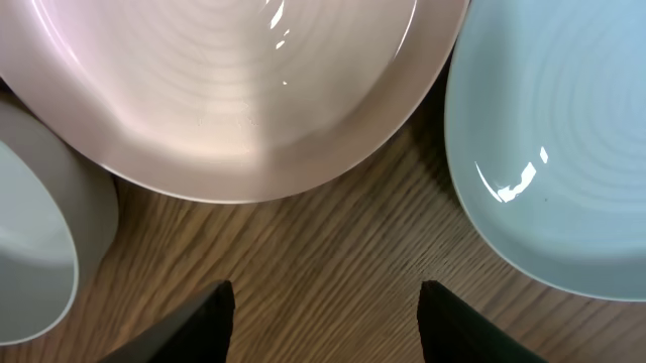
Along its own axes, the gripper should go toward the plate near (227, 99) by 4.2 cm to the left and 4.3 cm up.
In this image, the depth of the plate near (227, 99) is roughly 14.6 cm.
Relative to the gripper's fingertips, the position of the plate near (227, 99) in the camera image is higher.
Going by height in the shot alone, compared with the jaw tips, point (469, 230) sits higher.
